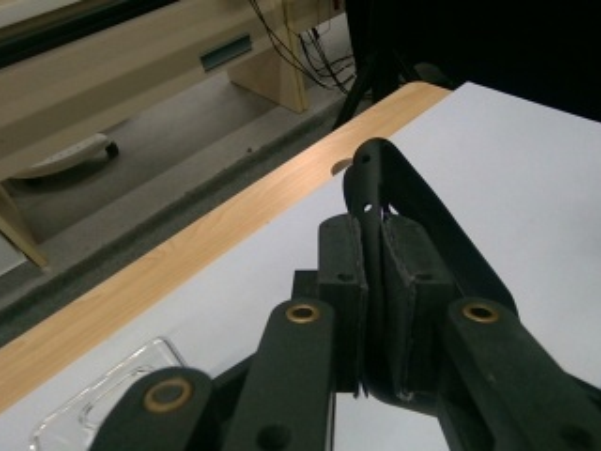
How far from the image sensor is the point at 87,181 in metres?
1.740

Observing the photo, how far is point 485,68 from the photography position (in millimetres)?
1219

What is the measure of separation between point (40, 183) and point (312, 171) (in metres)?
1.649

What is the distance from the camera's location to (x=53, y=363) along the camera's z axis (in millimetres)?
421

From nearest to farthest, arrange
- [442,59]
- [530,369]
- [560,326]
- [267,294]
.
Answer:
1. [530,369]
2. [560,326]
3. [267,294]
4. [442,59]

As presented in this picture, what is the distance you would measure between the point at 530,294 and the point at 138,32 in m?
1.325

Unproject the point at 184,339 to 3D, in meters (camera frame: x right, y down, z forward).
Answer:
(-0.108, 0.108, 0.392)

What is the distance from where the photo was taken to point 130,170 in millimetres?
1740

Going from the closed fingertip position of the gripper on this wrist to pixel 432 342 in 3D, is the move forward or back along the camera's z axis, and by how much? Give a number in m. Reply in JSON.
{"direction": "back", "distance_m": 0.037}

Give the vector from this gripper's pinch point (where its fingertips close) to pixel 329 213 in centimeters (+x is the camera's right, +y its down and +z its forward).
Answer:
(1.8, -2.2, 36.1)

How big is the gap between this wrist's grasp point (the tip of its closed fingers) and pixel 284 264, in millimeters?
324

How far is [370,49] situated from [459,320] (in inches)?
62.50

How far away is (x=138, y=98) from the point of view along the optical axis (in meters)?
1.370

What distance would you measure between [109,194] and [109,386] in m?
1.423

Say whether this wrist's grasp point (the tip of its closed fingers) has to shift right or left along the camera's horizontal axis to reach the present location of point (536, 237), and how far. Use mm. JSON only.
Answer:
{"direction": "right", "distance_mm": 222}

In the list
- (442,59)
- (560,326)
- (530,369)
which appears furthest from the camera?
(442,59)

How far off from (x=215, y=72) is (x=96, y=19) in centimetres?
62.1

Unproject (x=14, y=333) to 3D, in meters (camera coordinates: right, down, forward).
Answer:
(-0.841, 0.319, 1.248)

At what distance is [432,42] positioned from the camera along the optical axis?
1.355 m

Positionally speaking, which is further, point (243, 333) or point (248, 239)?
point (248, 239)

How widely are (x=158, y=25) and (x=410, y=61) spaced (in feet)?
2.889

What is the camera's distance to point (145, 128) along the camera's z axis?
196.9 cm

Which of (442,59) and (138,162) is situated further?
(138,162)

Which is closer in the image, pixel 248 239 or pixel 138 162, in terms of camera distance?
pixel 248 239

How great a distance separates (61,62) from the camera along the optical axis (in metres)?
1.183

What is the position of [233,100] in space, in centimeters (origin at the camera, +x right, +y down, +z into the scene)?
(-32.2, -61.2, 201.8)

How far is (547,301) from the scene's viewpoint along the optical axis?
1.141ft
